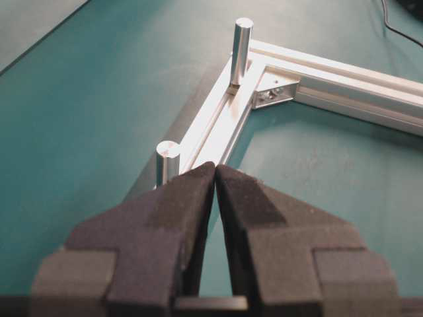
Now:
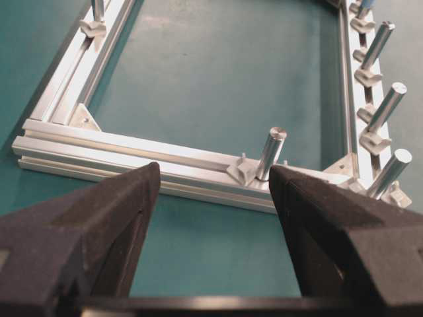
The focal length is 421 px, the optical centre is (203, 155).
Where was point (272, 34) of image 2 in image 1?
out of view
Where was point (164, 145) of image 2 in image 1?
out of view
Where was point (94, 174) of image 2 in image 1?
out of view
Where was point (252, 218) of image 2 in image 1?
out of view
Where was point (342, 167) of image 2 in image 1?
out of view
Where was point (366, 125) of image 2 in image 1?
out of view
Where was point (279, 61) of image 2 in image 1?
out of view
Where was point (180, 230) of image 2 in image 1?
out of view
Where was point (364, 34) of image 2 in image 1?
out of view
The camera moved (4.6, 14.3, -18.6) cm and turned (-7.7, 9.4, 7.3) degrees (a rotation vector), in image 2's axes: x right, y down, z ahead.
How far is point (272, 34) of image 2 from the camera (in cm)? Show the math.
Same point in image 1: out of view, so can't triangulate
Depth ≈ 50.0 cm
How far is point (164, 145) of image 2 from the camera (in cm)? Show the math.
Same point in image 1: out of view, so can't triangulate
Depth ≈ 34.7 cm
